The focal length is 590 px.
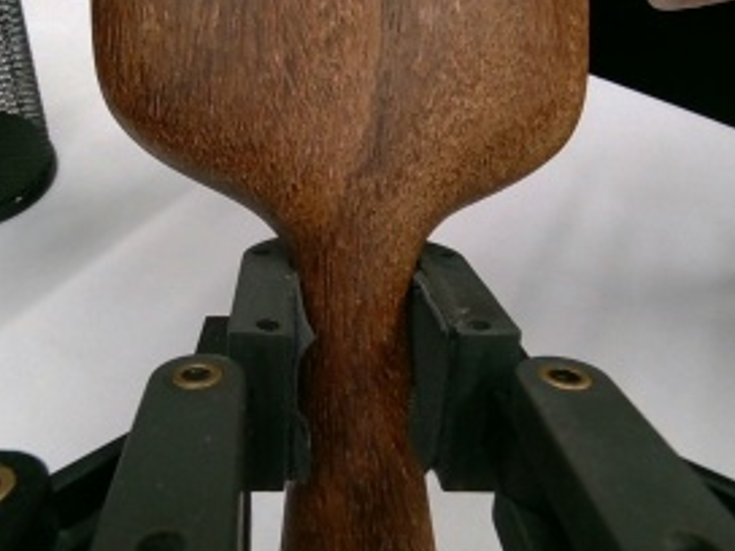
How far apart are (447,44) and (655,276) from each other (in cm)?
25.4

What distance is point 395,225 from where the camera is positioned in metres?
0.087

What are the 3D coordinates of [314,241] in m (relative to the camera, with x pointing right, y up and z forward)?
(-0.008, 0.005, 0.087)

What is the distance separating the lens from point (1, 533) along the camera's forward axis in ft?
0.163

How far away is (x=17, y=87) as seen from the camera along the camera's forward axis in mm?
210

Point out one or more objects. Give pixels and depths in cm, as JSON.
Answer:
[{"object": "hairbrush", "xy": [347, 168], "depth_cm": 8.6}]

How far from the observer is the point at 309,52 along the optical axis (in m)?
0.083

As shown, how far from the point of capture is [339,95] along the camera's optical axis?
3.32 inches

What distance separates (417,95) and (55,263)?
190 millimetres

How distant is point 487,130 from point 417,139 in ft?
0.033

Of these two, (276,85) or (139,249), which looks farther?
(139,249)

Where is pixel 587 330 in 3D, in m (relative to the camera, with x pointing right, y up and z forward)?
(0.095, -0.024, 0.264)

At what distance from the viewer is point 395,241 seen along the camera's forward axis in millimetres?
88

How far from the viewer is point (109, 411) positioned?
0.186 meters

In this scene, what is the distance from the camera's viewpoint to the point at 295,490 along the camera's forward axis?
0.086m

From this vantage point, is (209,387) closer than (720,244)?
Yes

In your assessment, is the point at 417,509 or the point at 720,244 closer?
the point at 417,509

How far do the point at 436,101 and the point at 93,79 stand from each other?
290mm
